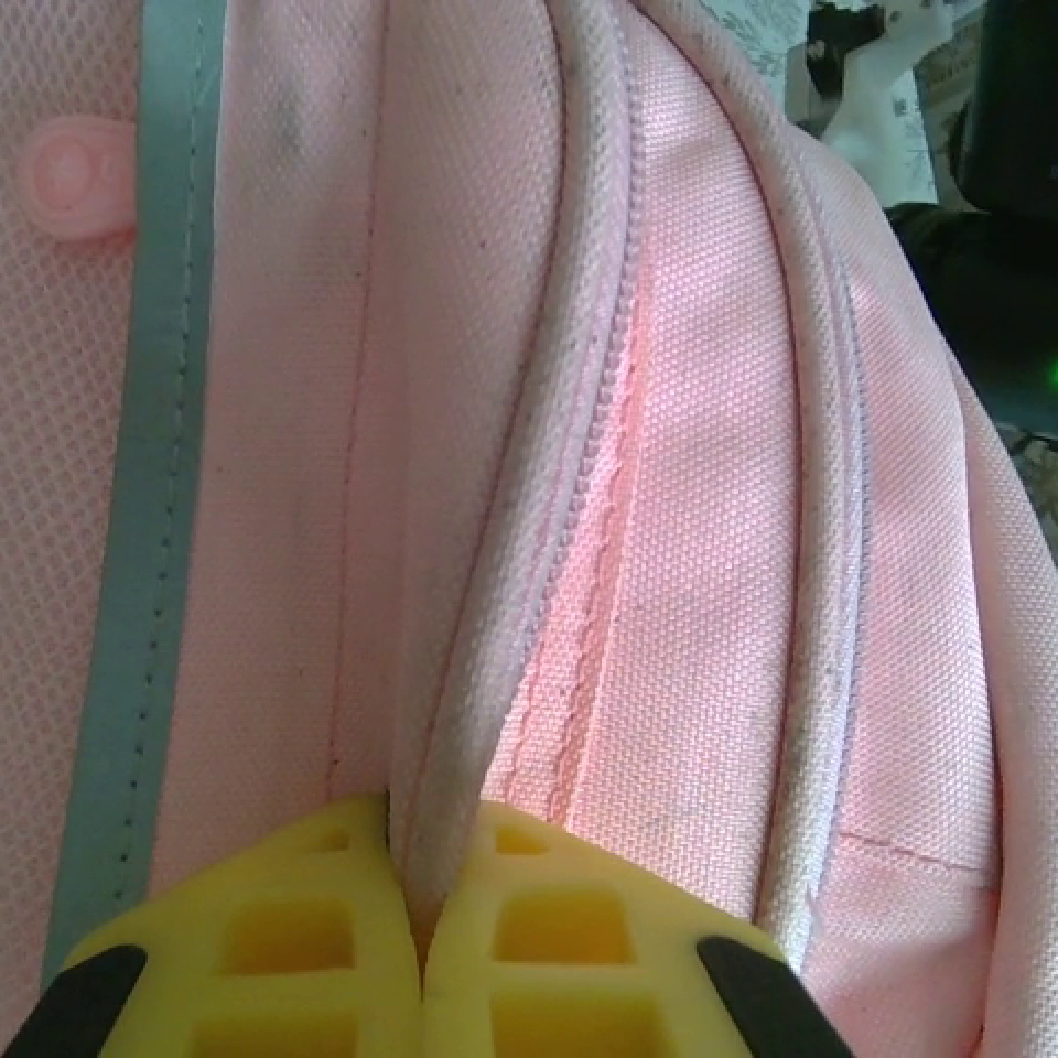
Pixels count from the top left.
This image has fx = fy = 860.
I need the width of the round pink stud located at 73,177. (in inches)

0.5 in

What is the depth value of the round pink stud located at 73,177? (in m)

0.099 m

